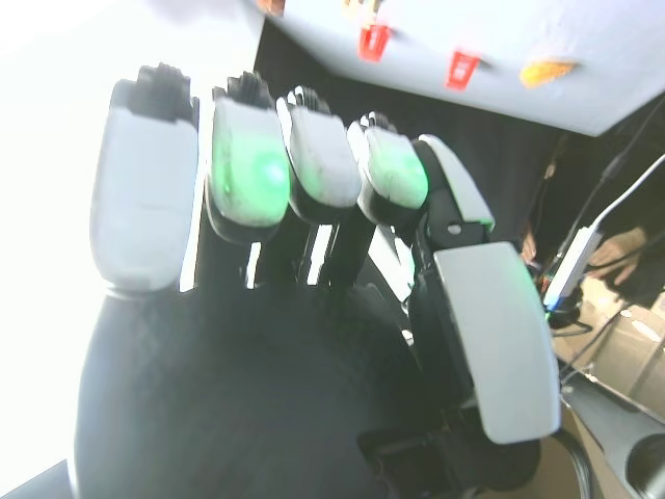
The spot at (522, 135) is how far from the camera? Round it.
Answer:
about 32 in
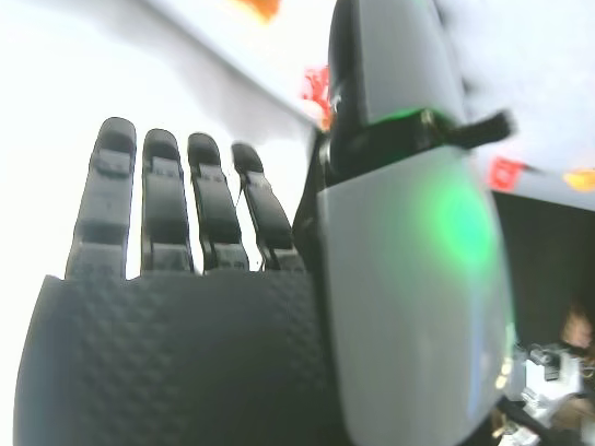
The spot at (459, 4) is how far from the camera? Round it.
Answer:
about 9 in
